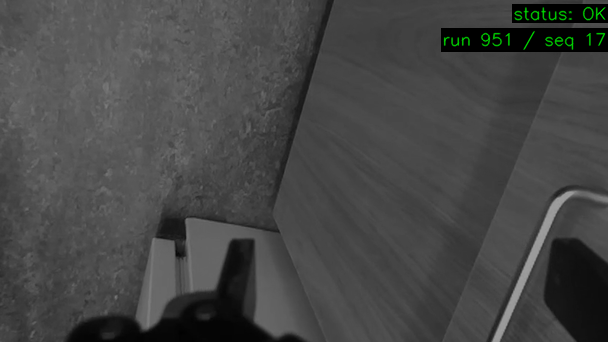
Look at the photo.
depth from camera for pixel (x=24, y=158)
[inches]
38.1
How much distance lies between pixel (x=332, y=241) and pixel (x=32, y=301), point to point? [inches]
28.2
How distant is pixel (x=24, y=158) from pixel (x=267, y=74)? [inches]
18.3
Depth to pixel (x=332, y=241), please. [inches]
25.5
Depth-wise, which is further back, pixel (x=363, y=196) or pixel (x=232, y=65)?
pixel (x=232, y=65)
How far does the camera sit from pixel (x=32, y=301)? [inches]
41.3
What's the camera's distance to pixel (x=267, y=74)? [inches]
39.7
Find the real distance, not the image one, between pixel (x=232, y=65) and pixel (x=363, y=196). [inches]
19.8
